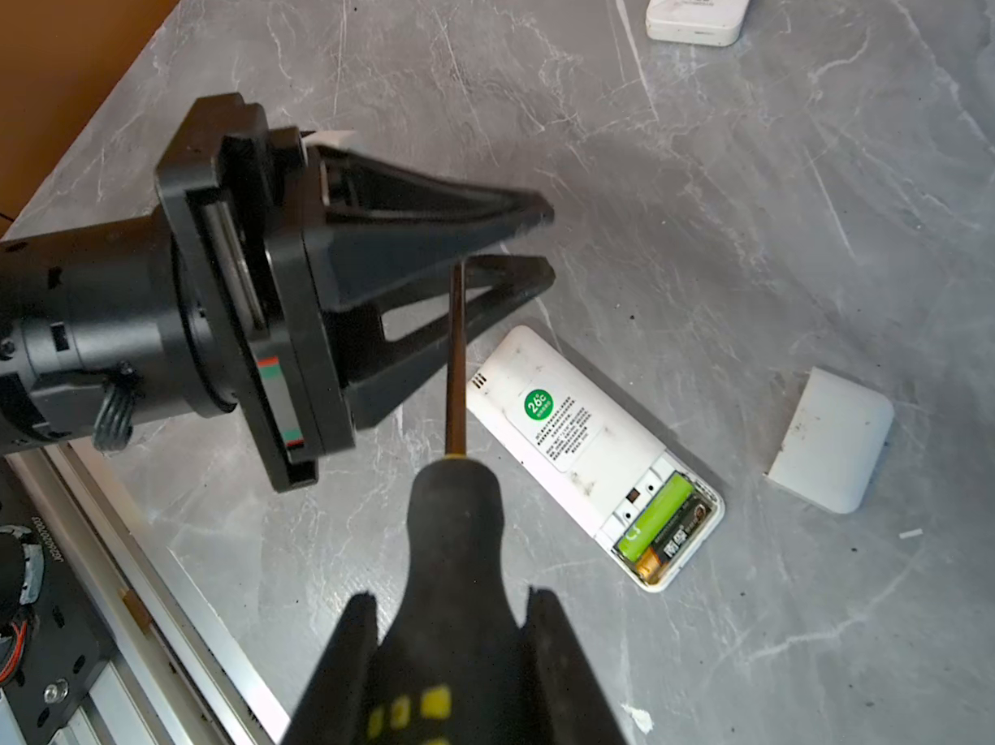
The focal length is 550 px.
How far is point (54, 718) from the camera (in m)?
0.330
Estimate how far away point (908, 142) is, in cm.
27.7
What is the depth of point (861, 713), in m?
0.216
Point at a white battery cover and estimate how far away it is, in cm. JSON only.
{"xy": [832, 439], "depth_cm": 23.8}
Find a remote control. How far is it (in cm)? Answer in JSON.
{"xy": [582, 435], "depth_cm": 26.9}
